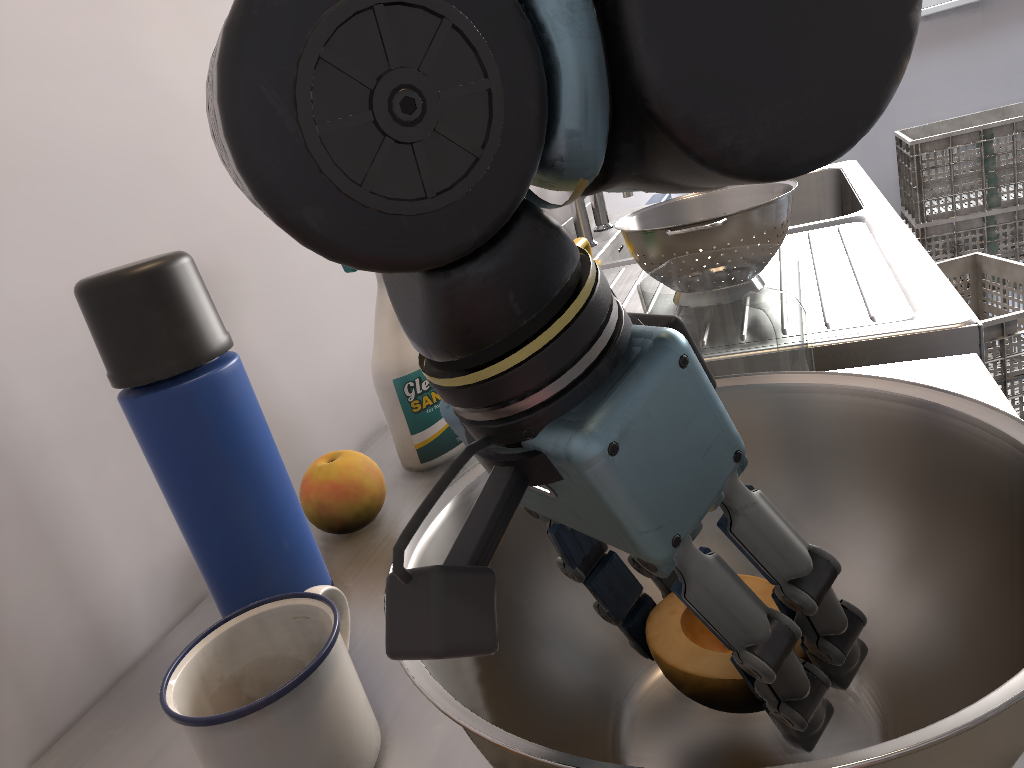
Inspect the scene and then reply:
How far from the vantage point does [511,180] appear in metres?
0.173

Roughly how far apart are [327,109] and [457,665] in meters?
0.241

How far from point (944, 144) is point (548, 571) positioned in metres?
3.282

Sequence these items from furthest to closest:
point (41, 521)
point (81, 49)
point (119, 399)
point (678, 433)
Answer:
1. point (81, 49)
2. point (41, 521)
3. point (119, 399)
4. point (678, 433)

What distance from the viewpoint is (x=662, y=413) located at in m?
0.209

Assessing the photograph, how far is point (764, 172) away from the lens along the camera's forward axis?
0.187m

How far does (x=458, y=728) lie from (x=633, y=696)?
94 millimetres

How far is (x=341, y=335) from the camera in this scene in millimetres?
800

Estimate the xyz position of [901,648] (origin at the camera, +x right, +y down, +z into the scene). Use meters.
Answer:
(0.175, 0.119, 0.327)

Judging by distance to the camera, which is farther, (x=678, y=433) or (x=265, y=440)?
(x=265, y=440)

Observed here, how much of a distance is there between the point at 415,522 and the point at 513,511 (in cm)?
3.3

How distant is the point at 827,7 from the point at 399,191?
0.118 meters

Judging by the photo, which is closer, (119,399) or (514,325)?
(514,325)

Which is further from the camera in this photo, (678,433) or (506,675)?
(506,675)

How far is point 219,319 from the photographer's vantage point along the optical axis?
45.8cm

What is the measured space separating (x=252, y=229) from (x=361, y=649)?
41.6cm

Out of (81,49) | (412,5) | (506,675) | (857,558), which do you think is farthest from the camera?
(81,49)

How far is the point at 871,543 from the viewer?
0.359m

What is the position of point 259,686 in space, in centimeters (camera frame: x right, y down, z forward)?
(-14.0, 16.8, 40.3)

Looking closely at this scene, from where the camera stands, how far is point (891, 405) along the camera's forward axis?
0.343 metres

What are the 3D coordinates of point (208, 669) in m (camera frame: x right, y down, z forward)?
(-0.159, 0.149, 0.381)

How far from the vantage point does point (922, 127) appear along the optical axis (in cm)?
330.7

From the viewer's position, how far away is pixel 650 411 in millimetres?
206
